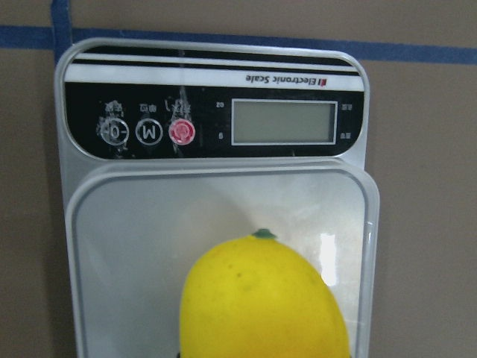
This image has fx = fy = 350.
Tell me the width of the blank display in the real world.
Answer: 2.3 centimeters.
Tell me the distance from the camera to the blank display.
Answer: 17.8 centimeters.
